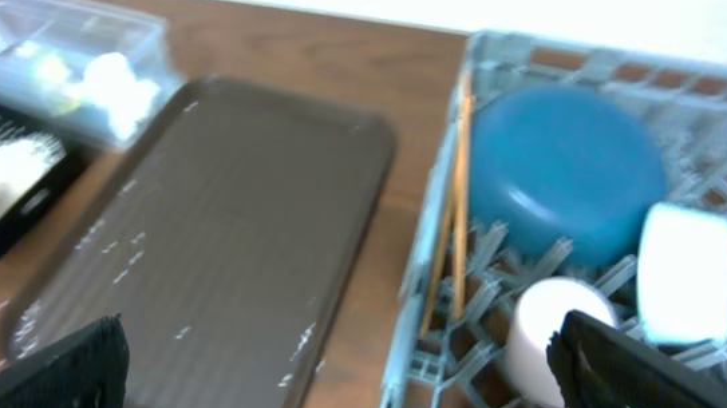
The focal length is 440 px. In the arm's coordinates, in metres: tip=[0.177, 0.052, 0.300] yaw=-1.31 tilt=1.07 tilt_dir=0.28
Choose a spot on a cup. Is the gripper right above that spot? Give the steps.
Cup: pixel (690, 253)
Going straight down, the gripper lands: below the image
Gap right in the image ≈ 0.259 m
Gap up in the image ≈ 0.131 m
Image right, in the arm's axes = (cos(yaw), sin(yaw)) = (cos(-1.31), sin(-1.31)) = (0.258, -0.966)
Image up, in the arm's axes = (-sin(yaw), cos(yaw)) = (0.966, 0.258)
Move = gap right * image right + gap up * image up = 0.259 * (0.258, -0.966) + 0.131 * (0.966, 0.258) = (0.193, -0.216) m
Goal = tip + move = (0.177, 0.052) + (0.193, -0.216) = (0.370, -0.164) m
Distance to move = sqrt(0.193^2 + (-0.216)^2) = 0.290 m
Lined up (within 0.02 m)? 0.290 >= 0.02, so no
